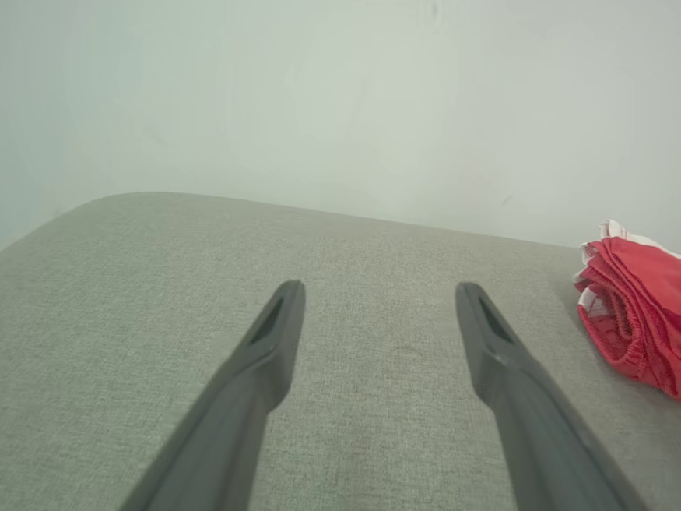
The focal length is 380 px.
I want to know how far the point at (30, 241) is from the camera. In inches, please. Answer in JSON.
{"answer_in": 14.3}

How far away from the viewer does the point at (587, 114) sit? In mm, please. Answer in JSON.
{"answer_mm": 559}

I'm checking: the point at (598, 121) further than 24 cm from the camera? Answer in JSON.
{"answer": true}

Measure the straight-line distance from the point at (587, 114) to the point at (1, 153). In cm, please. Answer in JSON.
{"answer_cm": 95.1}

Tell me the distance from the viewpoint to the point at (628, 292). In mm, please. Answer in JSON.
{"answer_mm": 260}

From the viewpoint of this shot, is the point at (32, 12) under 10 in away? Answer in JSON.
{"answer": false}

